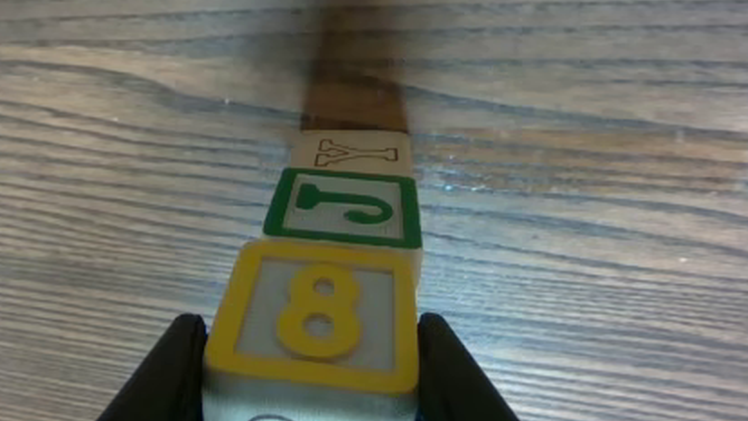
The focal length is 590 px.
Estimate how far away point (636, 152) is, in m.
0.150
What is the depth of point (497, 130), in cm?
15.4
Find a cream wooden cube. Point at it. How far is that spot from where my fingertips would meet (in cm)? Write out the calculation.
Where the fingertips would meet: pixel (286, 350), depth ~ 9.5 cm
Cream wooden cube: pixel (313, 351), depth ~ 7.6 cm
Forward = object depth - fingertip depth = 7.6 - 9.5 = -1.9 cm
Right of the fingertips ~ 0.4 cm
Down from the fingertips ~ -0.6 cm
Distance = sqrt(forward**2 + right**2 + down**2) = sqrt((-1.9)**2 + 0.4**2 + (-0.6)**2) = 2.0 cm
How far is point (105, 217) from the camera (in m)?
0.185
